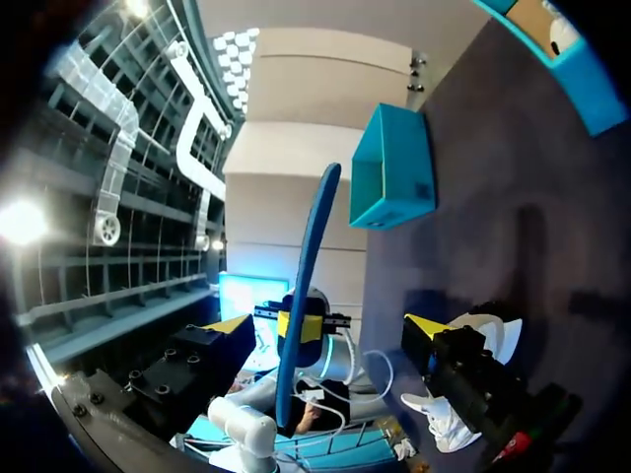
(1) The point at <166, 162> and the point at <180, 296>: how much farther off is the second one?
Solution: About 118 centimeters.
(2) The point at <430, 131> and the point at <267, 250>: how much farther off is the second one?
Solution: About 156 centimeters.
(3) The point at <364, 172> and the point at <258, 261>: how much farther off is the second one?
Solution: About 120 centimeters.
(4) Compute the depth of the point at <338, 213> in camera coordinates.
Solution: About 192 centimeters.
(5) I'm wondering how far the point at <267, 250> is from the point at <166, 162>.
Solution: About 447 centimeters.
